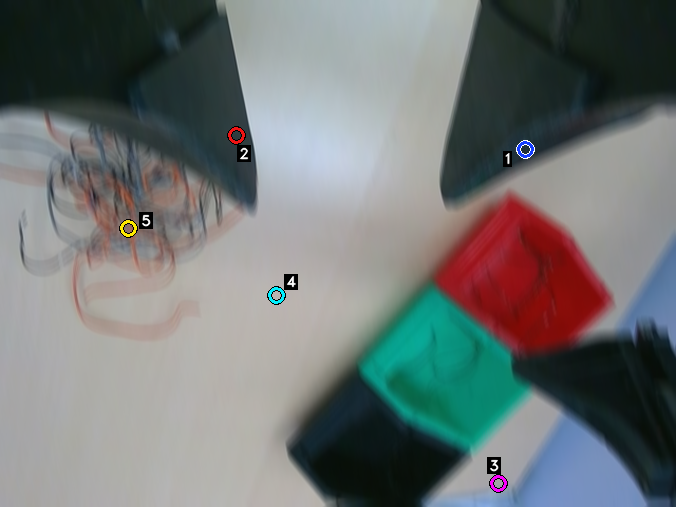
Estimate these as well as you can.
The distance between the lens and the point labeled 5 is 32.7 centimeters.
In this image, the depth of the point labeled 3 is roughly 70.9 centimeters.
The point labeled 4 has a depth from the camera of 40.1 centimeters.
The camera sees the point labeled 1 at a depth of 9.3 centimeters.
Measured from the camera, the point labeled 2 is 11.9 centimeters away.
